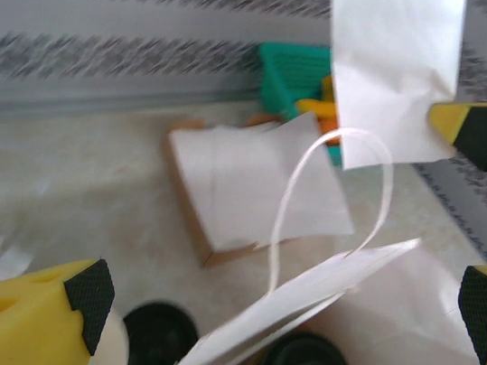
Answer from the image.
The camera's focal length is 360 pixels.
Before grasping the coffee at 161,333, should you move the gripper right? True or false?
False
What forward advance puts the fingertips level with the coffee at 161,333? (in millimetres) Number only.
182
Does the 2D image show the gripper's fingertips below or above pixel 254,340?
Above
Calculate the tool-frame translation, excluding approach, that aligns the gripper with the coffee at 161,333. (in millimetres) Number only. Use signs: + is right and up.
[-132, -268]
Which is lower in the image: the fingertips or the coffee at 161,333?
The coffee at 161,333
